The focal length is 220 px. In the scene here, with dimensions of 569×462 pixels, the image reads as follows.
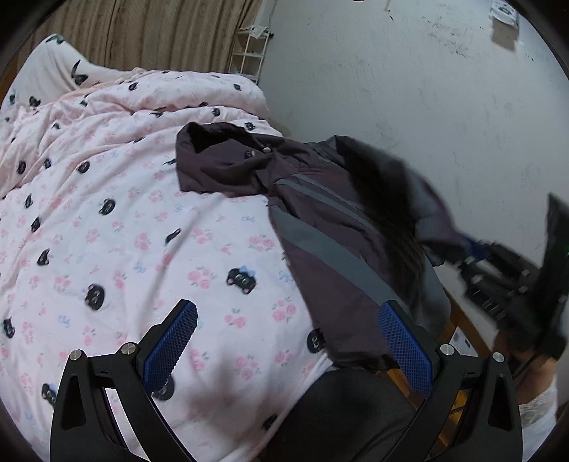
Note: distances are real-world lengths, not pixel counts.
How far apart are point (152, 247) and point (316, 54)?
1563mm

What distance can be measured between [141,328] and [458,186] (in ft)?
3.746

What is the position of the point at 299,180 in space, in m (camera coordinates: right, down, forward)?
(0.020, -0.084, 0.296)

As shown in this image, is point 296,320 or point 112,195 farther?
point 112,195

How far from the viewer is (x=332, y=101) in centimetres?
114.9

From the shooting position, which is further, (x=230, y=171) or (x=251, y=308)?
(x=230, y=171)

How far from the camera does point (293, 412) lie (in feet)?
0.652

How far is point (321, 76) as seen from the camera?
3.688 feet

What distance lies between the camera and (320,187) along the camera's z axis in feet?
0.935

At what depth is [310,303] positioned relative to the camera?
23.2 cm

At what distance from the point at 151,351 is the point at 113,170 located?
0.396 meters

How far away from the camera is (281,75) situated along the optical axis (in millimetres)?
1390

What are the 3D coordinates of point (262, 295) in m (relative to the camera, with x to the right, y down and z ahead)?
(-0.025, 0.060, 0.234)

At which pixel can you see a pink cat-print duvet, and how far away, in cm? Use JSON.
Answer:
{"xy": [124, 231], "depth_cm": 24.7}

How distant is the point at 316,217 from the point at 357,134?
1.096 meters

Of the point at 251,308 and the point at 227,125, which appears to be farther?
the point at 227,125

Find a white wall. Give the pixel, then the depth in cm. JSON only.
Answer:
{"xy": [409, 107], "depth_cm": 79.4}

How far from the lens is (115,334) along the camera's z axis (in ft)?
0.520

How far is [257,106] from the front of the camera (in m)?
0.590
